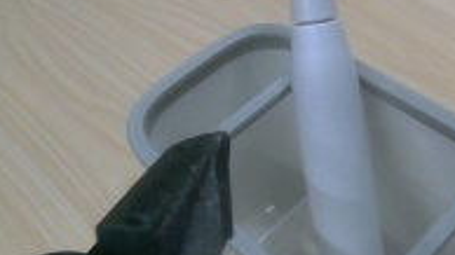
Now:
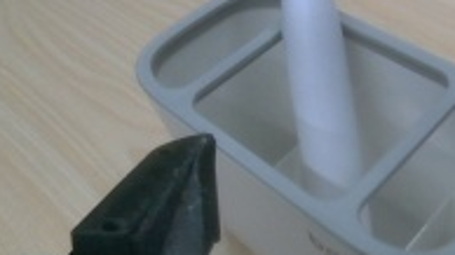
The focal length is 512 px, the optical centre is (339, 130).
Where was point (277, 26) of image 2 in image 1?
[287, 80]
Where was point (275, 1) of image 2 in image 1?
[286, 47]
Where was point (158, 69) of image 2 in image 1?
[151, 126]
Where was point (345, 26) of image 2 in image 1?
[364, 80]
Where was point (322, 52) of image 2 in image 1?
[337, 112]
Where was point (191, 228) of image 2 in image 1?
on the gripper
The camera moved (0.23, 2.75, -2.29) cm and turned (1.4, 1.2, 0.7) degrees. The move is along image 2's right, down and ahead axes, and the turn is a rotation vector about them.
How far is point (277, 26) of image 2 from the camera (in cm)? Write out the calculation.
In image 1: (287, 80)
Lens distortion: small
Without the rotation = (287, 80) rotated by (-1.4, -1.2, -0.7) degrees = (276, 93)
Shift in y = 93 - 26 = 67 px
Pixels from centre = 93 - 130 = -37 px
Depth = (focal length * move down - pixels from centre * move ahead) / shift = (512 * 2.75 - (-37) * (-2.29)) / 67 = (1408 - 84.73) / 67 = 1323.27 / 67 = 19.8 cm
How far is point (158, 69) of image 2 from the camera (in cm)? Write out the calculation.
In image 1: (151, 126)
Lens distortion: small
Without the rotation = (151, 126) rotated by (-1.4, -1.2, -0.7) degrees = (139, 141)
Shift in y = 141 - 69 = 72 px
Pixels from centre = 141 - 130 = 11 px
Depth = (focal length * move down - pixels from centre * move ahead) / shift = (512 * 2.75 - 11 * (-2.29)) / 72 = (1408 - (-25.19)) / 72 = 1433.19 / 72 = 19.9 cm
